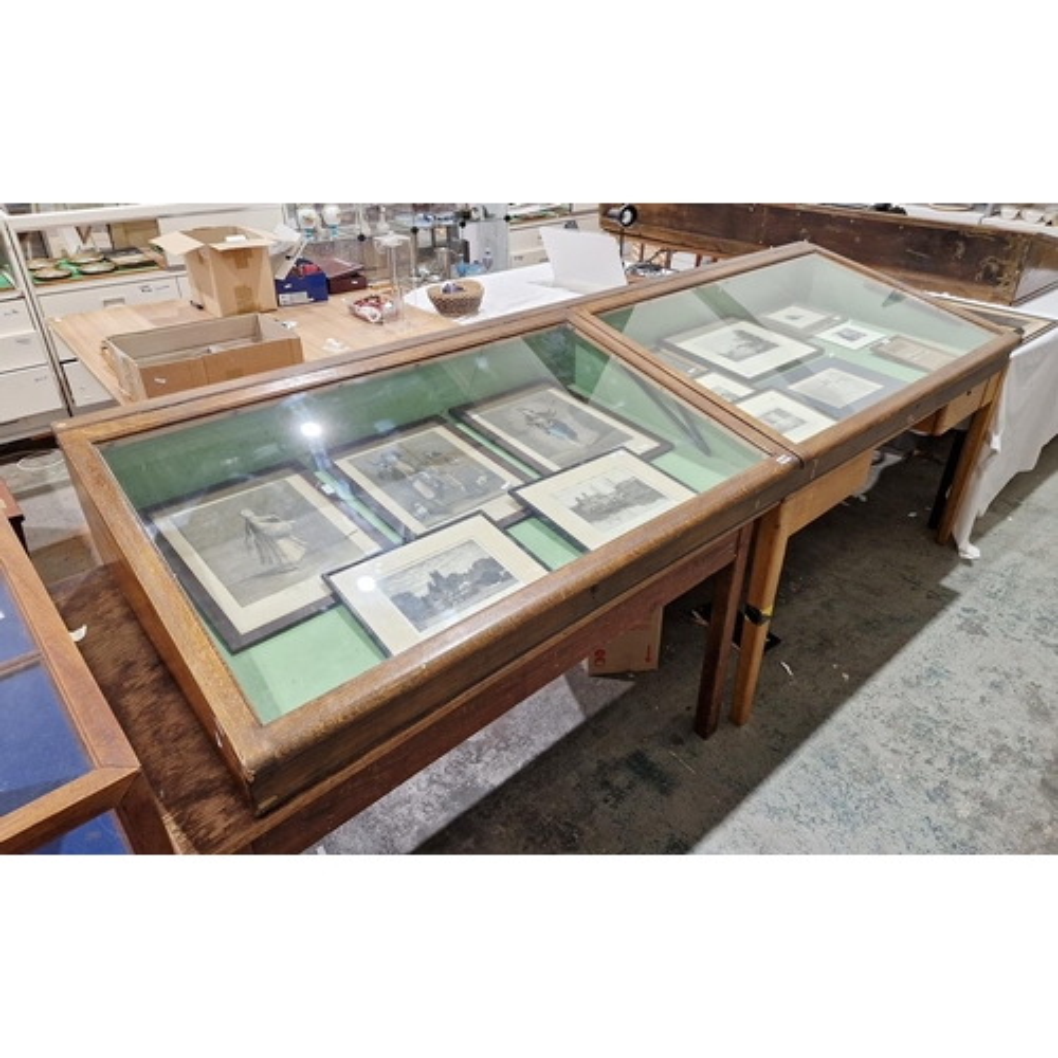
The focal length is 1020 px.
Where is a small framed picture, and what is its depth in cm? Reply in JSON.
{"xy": [259, 551], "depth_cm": 176.5}
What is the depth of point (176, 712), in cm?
159.1
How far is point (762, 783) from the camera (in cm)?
241.5
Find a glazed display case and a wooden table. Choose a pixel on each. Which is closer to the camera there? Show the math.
Glazed display case: pixel (413, 536), depth ≈ 181.9 cm
Wooden table: pixel (386, 764), depth ≈ 157.2 cm
Comparison: 157.2 < 181.9
Closer: wooden table
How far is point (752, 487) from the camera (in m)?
1.949
